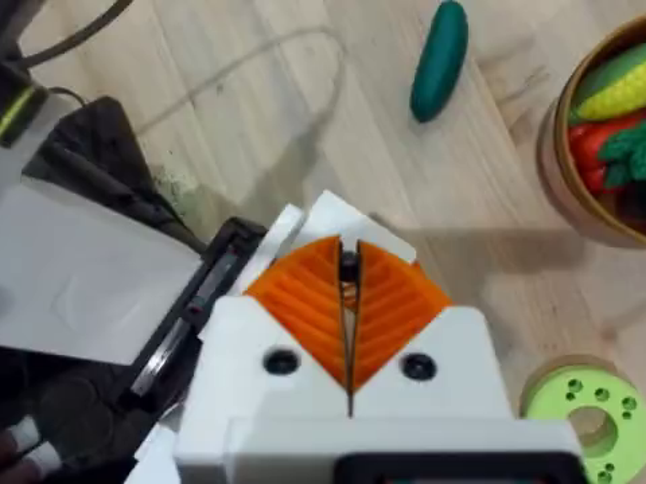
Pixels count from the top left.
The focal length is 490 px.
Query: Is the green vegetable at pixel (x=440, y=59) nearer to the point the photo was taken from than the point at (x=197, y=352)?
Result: nope
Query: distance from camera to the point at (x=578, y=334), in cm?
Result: The depth is 37.5 cm.
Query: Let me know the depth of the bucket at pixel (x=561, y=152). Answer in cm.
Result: Somewhere near 29.2 cm.
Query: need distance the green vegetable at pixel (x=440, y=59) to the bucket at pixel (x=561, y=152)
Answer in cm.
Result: Straight line: 11.8 cm.
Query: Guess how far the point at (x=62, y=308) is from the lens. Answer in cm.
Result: I'd estimate 17.8 cm.
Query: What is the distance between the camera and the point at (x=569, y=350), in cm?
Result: Looks like 37.6 cm.
